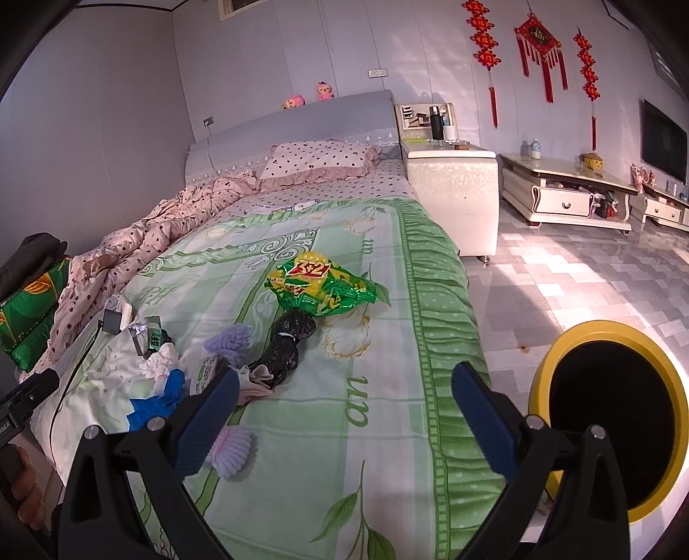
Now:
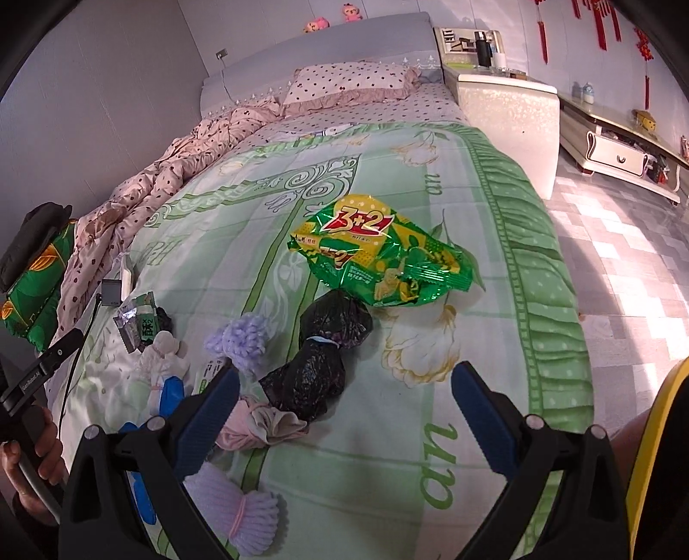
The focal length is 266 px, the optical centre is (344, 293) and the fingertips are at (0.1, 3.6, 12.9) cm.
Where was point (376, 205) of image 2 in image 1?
[320, 257]
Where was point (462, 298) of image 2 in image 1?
[373, 310]
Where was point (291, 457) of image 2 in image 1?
[261, 407]
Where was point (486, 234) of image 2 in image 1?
[398, 274]
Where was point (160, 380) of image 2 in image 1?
[166, 371]
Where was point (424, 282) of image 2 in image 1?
[343, 296]
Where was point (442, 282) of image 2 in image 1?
[355, 296]
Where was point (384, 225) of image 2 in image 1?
[325, 270]
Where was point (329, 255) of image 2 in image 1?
[290, 290]
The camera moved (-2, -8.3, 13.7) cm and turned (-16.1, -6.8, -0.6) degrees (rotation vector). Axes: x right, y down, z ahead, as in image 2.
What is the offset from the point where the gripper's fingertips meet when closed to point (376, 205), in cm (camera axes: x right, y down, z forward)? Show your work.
Match in image 1: (320, 257)
Lens distortion: too large to triangulate
Estimated depth ≈ 23.8 cm
Right of the camera ≈ 3.0 cm
Down from the camera ≈ -8.3 cm
Offset = (right, down, depth) - fingertips = (3.0, -8.3, 23.8) - (0.1, 3.6, 12.9) = (2.9, -11.9, 10.9) cm
Between the fingers? no
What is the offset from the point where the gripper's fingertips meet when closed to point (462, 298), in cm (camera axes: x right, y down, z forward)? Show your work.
Match in image 1: (373, 310)
Lens distortion: small
Corrected for the turn = (373, 310) rotated by (16.1, 6.8, 0.6) degrees = (407, 234)
Shift in y = 234 - 298 = -64 px
Pixels from centre = 234 - 293 = -59 px
Depth = (focal length * move down - pixels from centre * move ahead) / shift = (266 * (-8.3) - (-59) * 13.7) / (-64) = (-2207.8 - (-808.3)) / (-64) = -1399.5 / (-64) = 21.9 cm
Right of the camera ≈ 10.5 cm
Down from the camera ≈ 0.4 cm
Offset = (right, down, depth) - fingertips = (10.5, 0.4, 21.9) - (0.1, 3.6, 12.9) = (10.4, -3.2, 9.0) cm
Between the fingers? no
